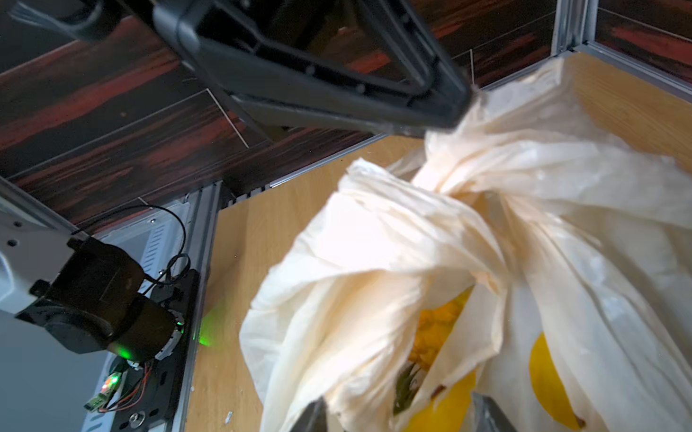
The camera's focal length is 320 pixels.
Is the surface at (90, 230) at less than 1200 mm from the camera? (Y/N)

Y

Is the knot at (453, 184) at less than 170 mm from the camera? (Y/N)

Y

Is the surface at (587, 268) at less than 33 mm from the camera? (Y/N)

N

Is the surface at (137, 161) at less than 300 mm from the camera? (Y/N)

N

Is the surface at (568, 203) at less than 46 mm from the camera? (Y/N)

N

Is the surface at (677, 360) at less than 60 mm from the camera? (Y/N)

N

